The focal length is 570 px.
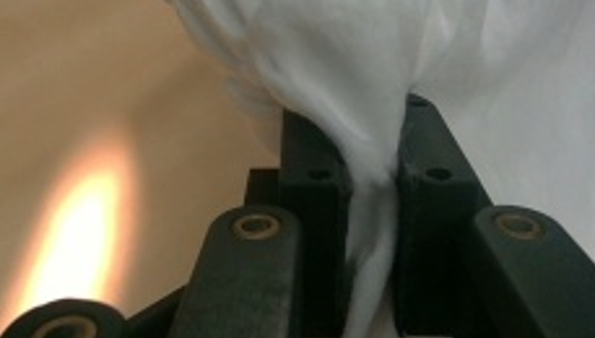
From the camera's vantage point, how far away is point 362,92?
0.313 feet

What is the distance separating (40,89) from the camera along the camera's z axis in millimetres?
267

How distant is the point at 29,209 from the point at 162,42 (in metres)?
0.101

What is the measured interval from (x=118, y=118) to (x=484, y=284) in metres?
0.219

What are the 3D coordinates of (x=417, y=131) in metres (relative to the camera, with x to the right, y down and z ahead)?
(0.020, -0.006, 0.093)

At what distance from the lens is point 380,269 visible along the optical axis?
3.42 inches

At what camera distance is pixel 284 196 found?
0.082 m

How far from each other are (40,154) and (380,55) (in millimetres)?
200

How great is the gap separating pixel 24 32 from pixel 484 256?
28.3cm

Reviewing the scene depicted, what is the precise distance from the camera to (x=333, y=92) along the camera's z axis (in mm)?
97

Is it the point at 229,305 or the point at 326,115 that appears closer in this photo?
the point at 229,305

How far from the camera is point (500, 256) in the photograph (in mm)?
68

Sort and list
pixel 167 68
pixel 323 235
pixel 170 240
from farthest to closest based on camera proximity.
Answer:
pixel 167 68 > pixel 170 240 > pixel 323 235

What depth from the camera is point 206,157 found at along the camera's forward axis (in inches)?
9.74

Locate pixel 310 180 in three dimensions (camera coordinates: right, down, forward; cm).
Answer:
(0.2, 0.2, 8.2)

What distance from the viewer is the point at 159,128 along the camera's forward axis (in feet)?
0.837

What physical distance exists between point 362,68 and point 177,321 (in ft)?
0.176

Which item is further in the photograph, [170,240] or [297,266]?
[170,240]

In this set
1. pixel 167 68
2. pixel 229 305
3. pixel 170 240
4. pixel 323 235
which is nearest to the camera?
pixel 229 305

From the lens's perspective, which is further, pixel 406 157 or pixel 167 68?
pixel 167 68

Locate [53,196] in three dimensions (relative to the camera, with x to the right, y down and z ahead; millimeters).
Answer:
(-103, 11, 239)

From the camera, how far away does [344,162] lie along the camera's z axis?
9.1 cm

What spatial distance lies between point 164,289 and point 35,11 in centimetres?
17.4
